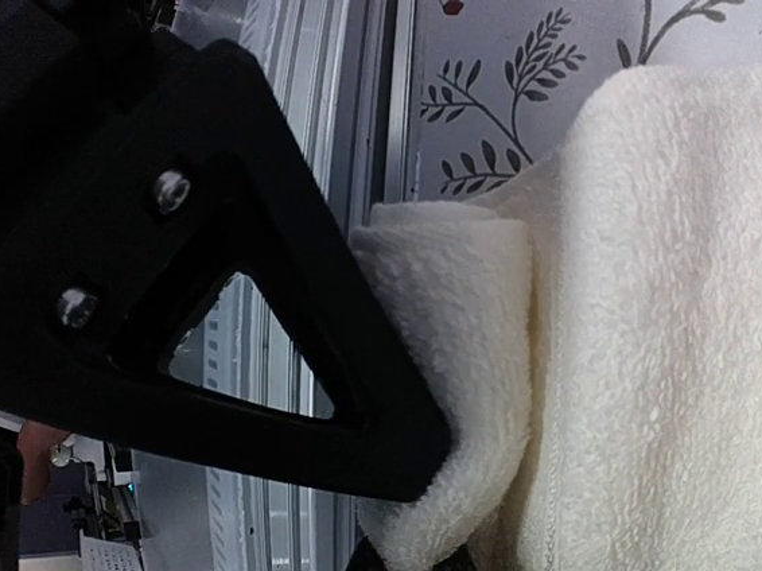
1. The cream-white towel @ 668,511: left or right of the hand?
right
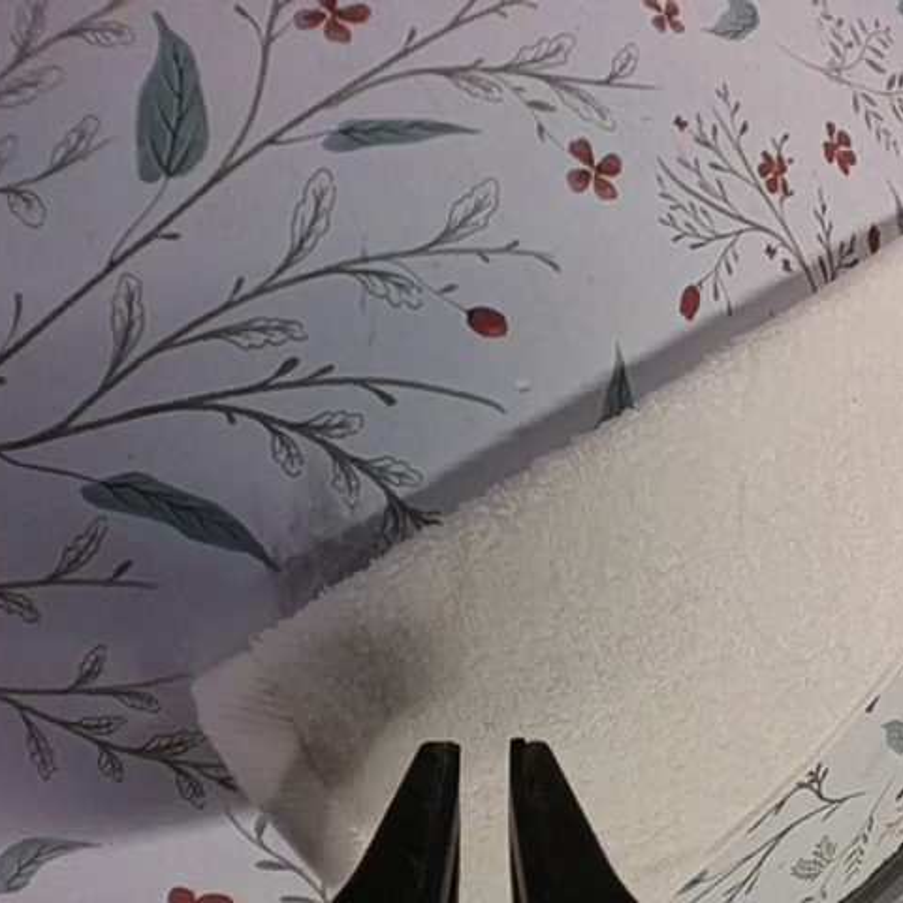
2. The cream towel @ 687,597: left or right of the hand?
right
